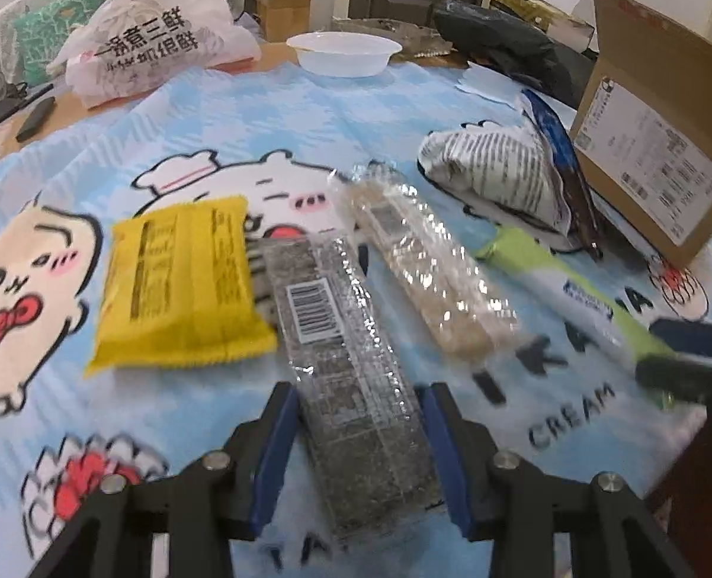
- distance from camera to point (551, 33): 37.0 cm
- point (332, 512) distance to camera: 10.2 cm
- point (105, 138) distance to camera: 22.4 cm
- viewer distance to point (156, 458): 10.8 cm
